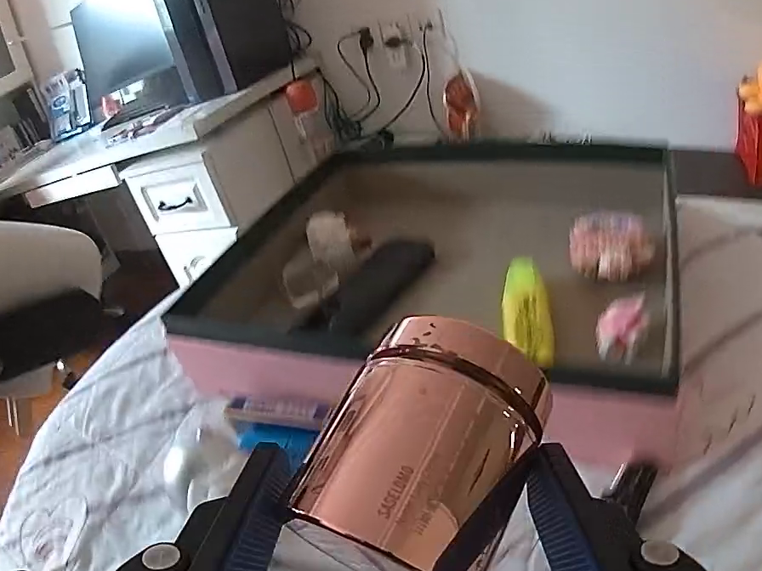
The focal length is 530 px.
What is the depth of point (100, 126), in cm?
159.3
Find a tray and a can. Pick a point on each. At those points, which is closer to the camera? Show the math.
Tray: at (472, 217), depth ≈ 40.9 cm
Can: at (424, 446), depth ≈ 9.3 cm
Depths: 9.3 < 40.9
Answer: can
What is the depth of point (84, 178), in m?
1.18
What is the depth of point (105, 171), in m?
1.13
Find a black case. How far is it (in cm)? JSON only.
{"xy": [380, 276], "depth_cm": 35.0}
